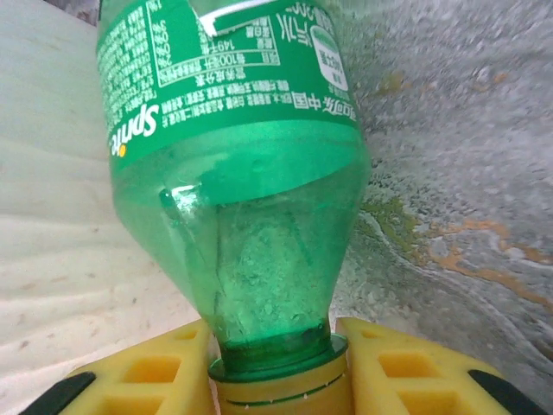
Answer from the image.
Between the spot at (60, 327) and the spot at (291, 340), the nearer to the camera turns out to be the spot at (291, 340).
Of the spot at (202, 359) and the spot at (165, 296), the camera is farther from the spot at (165, 296).
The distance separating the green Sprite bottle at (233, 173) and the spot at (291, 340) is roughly 3 cm.
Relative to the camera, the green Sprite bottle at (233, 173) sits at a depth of 6 cm.
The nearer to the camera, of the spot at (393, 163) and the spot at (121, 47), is the spot at (121, 47).
